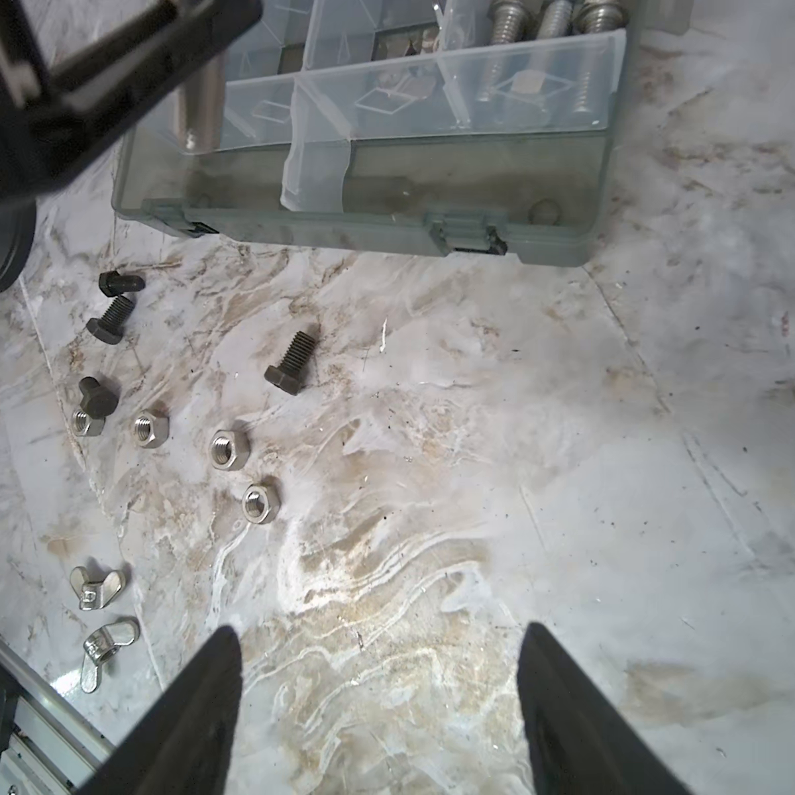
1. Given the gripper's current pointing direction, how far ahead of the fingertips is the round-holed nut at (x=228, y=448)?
18.6 cm
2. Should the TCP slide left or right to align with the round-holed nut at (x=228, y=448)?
Left
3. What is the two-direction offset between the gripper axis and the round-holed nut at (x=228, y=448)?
Left by 10.3 cm, then down by 7.4 cm
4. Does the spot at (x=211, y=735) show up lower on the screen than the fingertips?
Yes
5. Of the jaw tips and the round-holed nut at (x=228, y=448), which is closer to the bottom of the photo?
The jaw tips
